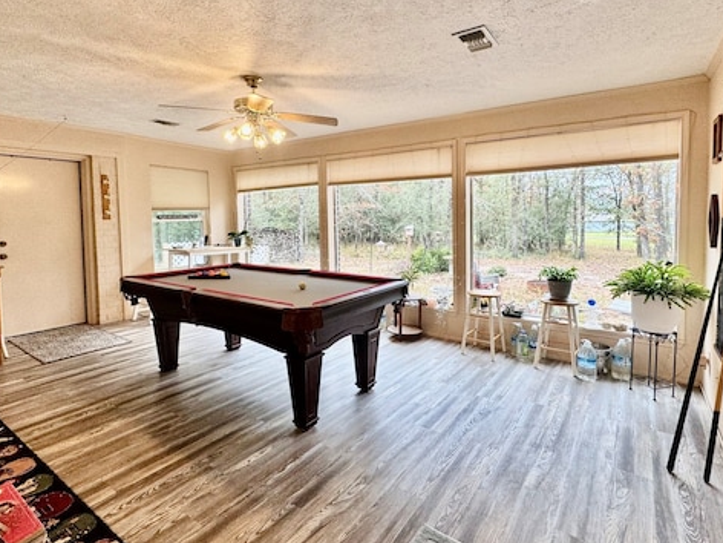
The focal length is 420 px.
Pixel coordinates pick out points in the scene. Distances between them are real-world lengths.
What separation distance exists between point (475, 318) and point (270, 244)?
3556mm

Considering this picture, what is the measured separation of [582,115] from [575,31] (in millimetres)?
1485

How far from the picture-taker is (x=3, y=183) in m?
4.70

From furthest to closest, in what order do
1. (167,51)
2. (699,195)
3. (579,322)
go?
1. (579,322)
2. (699,195)
3. (167,51)

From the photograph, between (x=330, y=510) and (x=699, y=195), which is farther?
(x=699, y=195)

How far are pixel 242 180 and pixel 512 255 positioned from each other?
4.43 meters

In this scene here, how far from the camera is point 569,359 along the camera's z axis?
3939 millimetres

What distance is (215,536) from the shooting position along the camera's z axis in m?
1.97

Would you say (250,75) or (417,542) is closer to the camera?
(417,542)

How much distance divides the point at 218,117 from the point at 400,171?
2105 mm

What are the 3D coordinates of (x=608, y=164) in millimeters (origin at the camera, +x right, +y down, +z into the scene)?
(2225, -967, 3609)

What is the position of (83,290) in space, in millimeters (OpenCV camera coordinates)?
(-3547, 212, 5527)

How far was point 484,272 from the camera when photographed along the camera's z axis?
4570mm

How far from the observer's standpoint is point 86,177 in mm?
5267

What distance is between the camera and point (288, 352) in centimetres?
275

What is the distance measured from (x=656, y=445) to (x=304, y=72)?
11.1 ft

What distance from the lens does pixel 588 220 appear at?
3.85 metres

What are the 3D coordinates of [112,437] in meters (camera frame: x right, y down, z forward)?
(-1.55, 1.02, 2.78)

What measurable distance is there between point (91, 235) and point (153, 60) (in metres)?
3.39

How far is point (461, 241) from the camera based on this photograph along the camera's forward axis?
455cm

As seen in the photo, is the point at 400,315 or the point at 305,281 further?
the point at 400,315

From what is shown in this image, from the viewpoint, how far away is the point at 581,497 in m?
2.11

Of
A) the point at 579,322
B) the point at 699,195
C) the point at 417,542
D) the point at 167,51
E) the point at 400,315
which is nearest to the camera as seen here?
the point at 417,542
